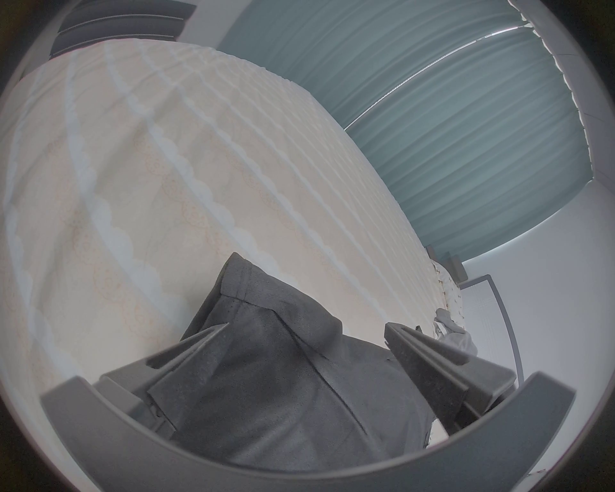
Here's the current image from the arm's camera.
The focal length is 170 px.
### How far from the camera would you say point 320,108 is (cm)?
73.1

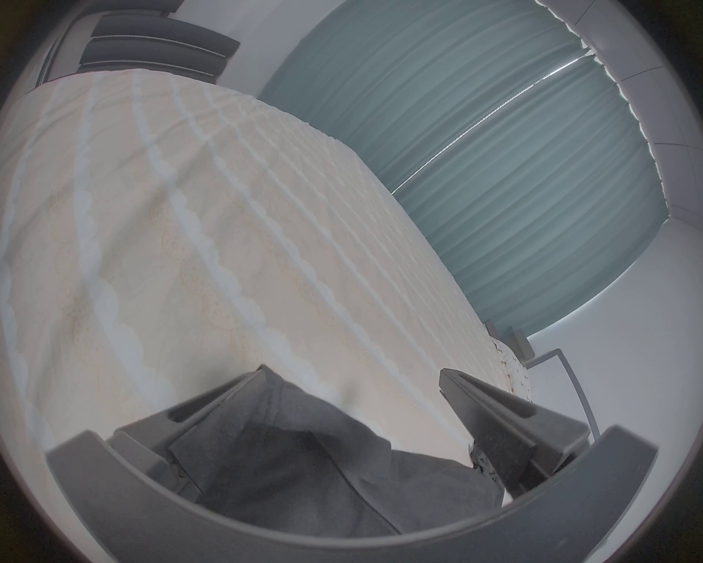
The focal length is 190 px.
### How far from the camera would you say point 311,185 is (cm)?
30.6

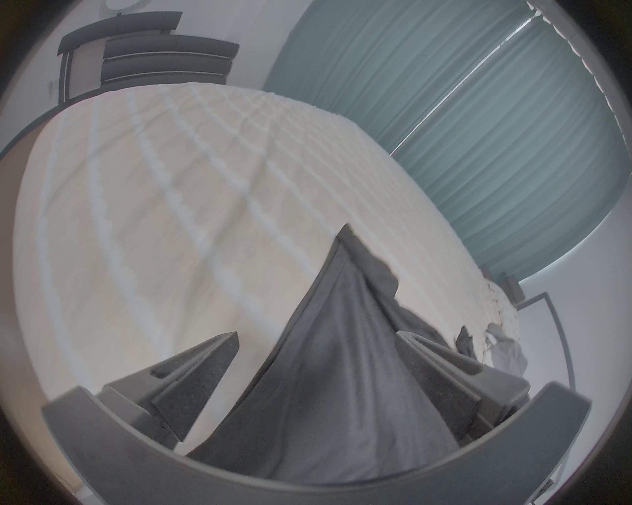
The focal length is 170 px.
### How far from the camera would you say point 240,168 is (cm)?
20.9

